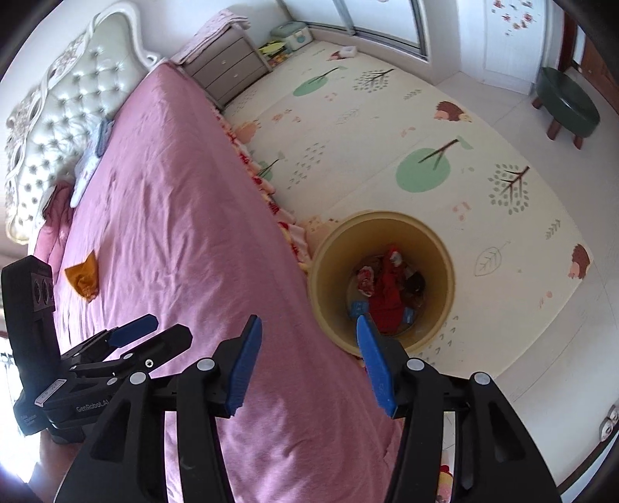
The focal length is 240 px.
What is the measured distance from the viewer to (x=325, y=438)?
0.196 m

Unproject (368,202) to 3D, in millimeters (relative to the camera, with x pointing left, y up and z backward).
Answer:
(-199, 191, -757)

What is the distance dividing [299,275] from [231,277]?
196 millimetres

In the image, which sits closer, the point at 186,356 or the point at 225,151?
the point at 186,356

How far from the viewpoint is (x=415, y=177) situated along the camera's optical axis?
2.318ft

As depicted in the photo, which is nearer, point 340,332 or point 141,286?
point 141,286

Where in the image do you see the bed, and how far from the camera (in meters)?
(163, 186), 0.360 meters

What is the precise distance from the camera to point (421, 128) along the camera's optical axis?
72.9 cm

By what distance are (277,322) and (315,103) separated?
3.479 ft

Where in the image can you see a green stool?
[567,103]

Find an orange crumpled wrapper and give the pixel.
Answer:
(83,277)

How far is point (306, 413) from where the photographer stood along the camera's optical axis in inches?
8.20

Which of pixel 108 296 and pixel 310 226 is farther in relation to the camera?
pixel 310 226

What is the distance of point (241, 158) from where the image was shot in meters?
0.734

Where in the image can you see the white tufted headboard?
(62, 116)

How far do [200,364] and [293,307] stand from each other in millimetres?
250

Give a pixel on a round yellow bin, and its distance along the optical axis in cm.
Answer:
[437,248], 40.8 cm

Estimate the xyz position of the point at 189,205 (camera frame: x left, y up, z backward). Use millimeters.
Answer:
(183, 85, -328)

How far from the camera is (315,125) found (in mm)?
915

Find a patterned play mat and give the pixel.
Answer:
(387,128)

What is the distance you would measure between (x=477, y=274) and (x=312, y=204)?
23.72 inches

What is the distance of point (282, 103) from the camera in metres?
1.038

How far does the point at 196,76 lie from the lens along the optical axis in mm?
965
